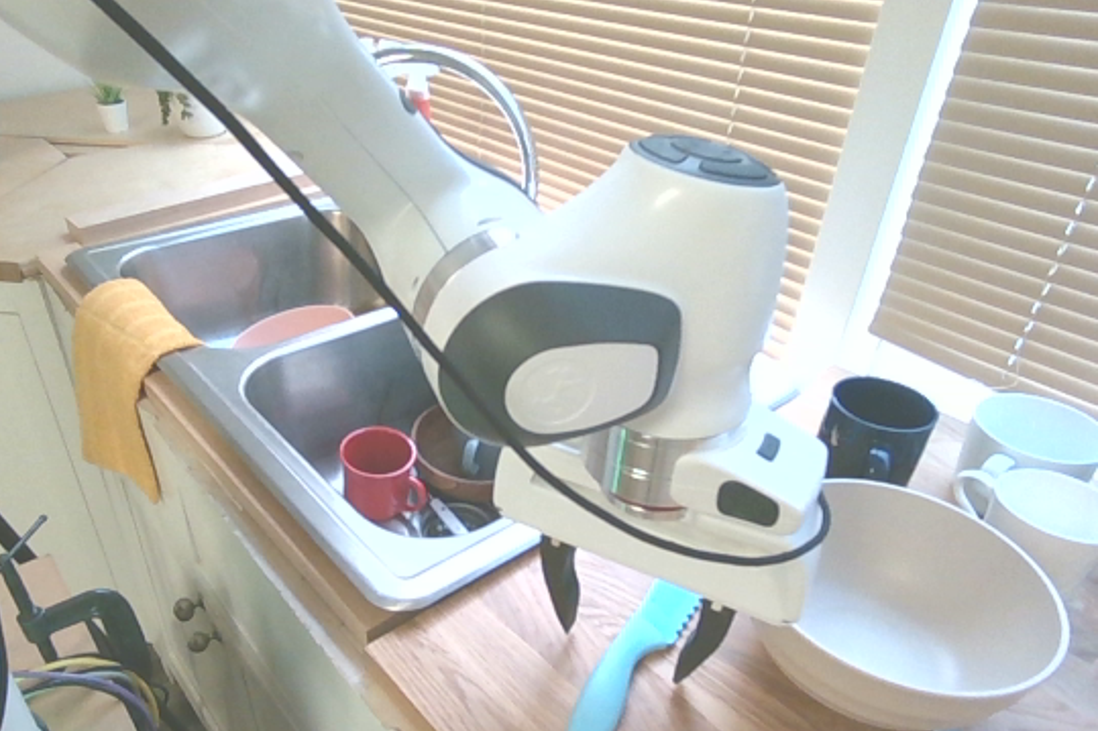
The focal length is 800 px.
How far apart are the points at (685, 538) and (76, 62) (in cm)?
37.0
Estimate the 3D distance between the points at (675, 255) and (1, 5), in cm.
25.5
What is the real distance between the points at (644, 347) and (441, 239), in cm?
11.0
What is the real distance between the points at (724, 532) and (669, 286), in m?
0.163
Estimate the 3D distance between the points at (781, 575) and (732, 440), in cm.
8.3
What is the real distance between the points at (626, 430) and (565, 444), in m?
0.070
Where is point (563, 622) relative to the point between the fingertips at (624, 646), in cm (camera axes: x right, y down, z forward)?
-4.2, -1.6, 0.6
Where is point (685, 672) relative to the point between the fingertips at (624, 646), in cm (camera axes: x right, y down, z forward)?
3.2, 0.8, -3.6
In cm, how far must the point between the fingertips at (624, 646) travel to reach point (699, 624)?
8.0
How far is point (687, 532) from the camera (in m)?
0.458
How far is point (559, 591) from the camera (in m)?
0.554
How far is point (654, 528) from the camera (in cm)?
46.7
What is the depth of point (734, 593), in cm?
45.9
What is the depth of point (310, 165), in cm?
38.6
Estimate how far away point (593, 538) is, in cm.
49.8
